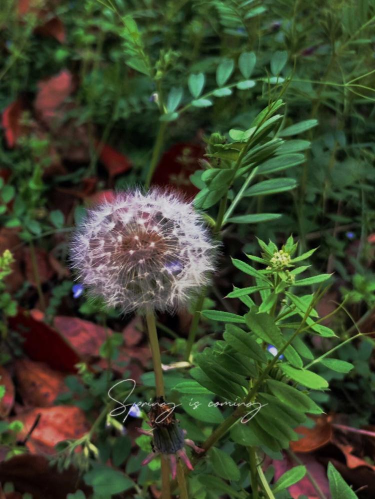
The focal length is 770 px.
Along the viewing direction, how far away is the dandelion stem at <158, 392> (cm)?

22.4

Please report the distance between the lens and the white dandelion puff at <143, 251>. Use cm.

23.2

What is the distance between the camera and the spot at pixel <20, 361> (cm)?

34.5

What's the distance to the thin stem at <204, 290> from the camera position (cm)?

24.5

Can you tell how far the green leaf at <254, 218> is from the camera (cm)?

26.9

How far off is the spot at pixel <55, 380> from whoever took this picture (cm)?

33.9

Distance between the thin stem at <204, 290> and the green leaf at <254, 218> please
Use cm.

3.8

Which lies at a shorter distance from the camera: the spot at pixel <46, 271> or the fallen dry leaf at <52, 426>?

fallen dry leaf at <52, 426>

